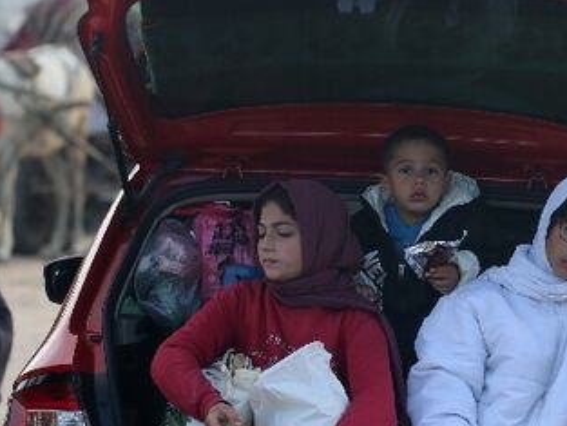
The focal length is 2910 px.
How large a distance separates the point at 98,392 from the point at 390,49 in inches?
47.5

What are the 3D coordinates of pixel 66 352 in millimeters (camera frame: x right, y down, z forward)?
(-501, 322, 6743)

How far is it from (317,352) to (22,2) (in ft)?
123

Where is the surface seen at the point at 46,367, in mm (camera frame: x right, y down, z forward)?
(-544, 354, 6702)

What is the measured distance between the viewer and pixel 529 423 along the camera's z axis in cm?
675

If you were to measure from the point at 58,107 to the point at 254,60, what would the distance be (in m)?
16.2

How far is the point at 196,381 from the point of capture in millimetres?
6703

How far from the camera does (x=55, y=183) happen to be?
79.2ft

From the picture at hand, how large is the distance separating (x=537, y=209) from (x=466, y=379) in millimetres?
647

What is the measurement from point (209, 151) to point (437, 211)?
24.7 inches

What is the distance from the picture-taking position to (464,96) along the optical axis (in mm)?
7285

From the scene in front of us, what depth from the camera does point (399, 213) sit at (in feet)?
23.8

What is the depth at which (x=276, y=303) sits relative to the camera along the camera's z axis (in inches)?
273

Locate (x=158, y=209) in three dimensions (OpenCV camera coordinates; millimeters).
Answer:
(-304, -9, 7113)

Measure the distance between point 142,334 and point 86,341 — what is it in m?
0.37

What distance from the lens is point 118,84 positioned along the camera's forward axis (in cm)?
718

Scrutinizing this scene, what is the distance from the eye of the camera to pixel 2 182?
23.2 m

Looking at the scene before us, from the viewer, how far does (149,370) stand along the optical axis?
706 cm
